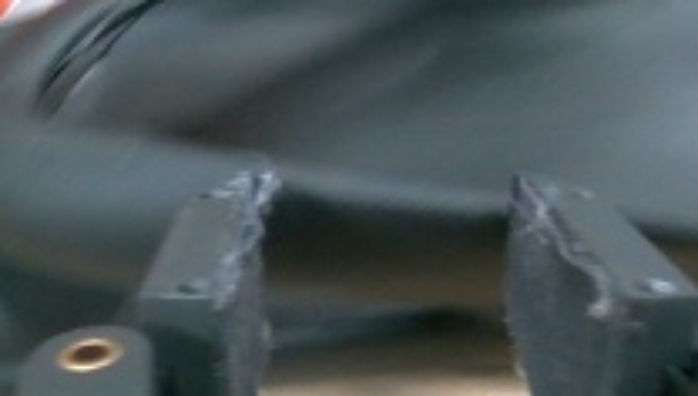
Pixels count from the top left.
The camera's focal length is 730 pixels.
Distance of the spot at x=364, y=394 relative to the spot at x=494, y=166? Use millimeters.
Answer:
60 millimeters.
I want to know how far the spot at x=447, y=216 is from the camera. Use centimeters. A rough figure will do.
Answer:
10 centimeters.
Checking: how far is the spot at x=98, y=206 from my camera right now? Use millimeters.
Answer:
108 millimeters.
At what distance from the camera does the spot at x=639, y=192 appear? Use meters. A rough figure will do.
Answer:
0.16 meters.
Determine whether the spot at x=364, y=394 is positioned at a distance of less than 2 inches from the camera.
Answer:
No.
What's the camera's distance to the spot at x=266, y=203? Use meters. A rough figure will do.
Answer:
0.09 meters.
